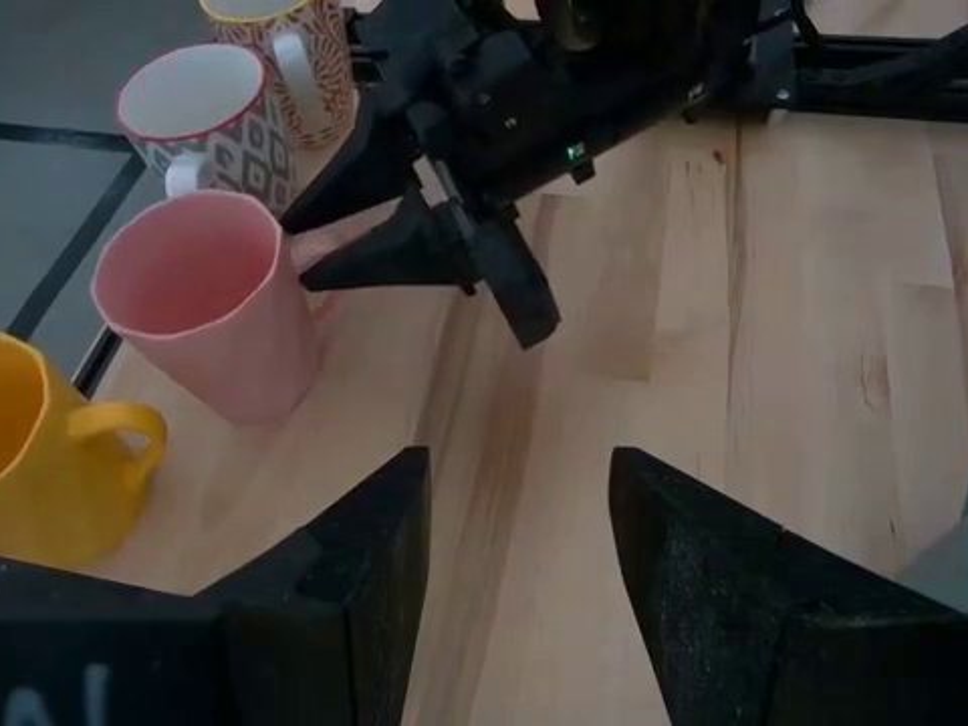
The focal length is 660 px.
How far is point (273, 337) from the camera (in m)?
0.32
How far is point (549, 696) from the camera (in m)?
0.32
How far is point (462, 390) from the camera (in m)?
0.42
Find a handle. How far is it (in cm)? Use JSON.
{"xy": [97, 420], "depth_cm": 27.5}
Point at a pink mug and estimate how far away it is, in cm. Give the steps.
Position in the image: (196, 289)
Edges: (133, 220), (314, 374)
Span in the image = √((314 − 133)² + (374 − 220)²) = 238 px
Physical span ≈ 11.7 cm
Depth = focal length × physical span ÷ span in the image = 660 × 11.7 ÷ 238 = 32.4 cm
